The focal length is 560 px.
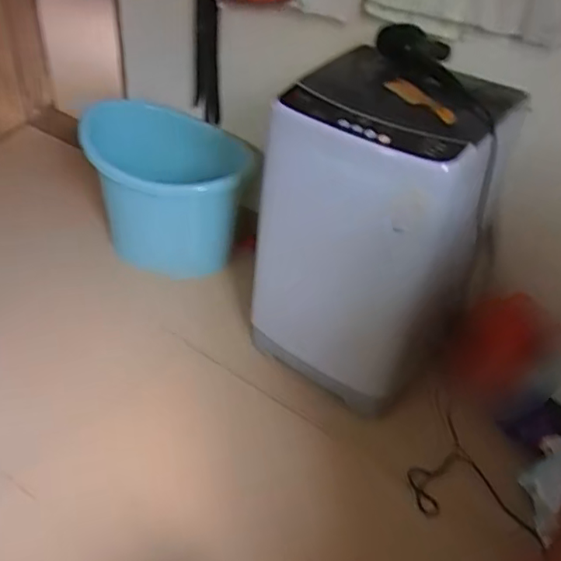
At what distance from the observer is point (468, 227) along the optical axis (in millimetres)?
1249

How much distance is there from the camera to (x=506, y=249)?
161.7cm

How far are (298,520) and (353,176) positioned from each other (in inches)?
35.37

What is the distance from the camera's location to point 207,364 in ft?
6.051

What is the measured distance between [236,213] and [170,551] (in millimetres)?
1253

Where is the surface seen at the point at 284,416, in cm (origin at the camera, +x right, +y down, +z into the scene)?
(1.3, 39.7, 164.8)

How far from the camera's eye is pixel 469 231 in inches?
49.75

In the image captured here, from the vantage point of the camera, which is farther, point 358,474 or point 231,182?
point 231,182

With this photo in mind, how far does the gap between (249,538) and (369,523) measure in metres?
0.325

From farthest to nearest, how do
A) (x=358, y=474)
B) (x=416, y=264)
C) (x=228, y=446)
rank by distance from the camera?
(x=228, y=446)
(x=358, y=474)
(x=416, y=264)

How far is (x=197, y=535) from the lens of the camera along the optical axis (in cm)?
154.2

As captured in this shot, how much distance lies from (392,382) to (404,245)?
44.7 centimetres

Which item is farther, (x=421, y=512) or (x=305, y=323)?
(x=305, y=323)

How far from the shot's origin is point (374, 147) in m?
1.181

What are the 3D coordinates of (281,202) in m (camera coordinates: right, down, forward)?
(0.003, -0.209, 1.504)

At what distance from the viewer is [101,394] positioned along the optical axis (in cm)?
190.7

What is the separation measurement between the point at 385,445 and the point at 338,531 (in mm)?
248

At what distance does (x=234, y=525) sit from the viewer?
5.030 ft

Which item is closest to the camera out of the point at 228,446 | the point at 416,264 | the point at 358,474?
the point at 416,264

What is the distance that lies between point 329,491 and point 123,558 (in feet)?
1.986

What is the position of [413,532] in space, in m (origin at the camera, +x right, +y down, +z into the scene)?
(0.320, 0.605, 1.349)

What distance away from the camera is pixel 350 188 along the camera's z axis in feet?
4.261

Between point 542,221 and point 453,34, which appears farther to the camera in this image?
point 542,221
